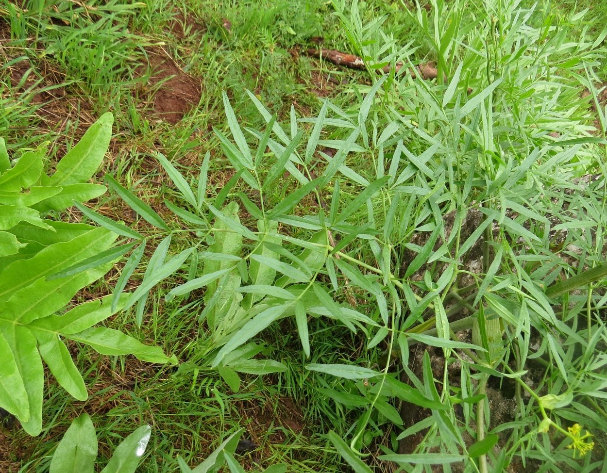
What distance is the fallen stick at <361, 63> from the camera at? Approx. 1131 millimeters
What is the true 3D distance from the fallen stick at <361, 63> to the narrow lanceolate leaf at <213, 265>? Approx. 553 millimeters
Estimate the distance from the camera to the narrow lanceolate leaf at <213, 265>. Approx. 745 millimeters
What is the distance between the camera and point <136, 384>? Approx. 821 millimeters
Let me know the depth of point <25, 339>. Approx. 690 millimeters
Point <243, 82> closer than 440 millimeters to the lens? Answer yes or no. No
